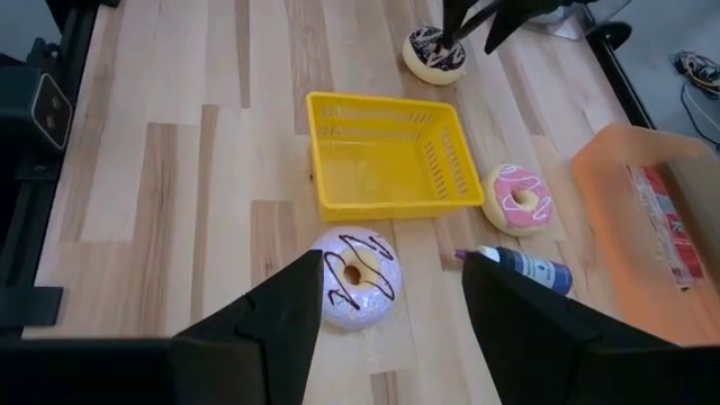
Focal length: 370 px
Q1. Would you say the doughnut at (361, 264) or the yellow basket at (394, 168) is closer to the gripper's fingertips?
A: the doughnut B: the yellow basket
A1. A: the doughnut

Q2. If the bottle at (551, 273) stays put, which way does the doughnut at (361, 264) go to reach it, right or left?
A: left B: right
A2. B: right

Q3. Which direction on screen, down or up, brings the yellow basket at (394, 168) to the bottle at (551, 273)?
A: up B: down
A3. B: down

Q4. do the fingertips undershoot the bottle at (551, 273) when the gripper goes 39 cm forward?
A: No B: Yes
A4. A: No

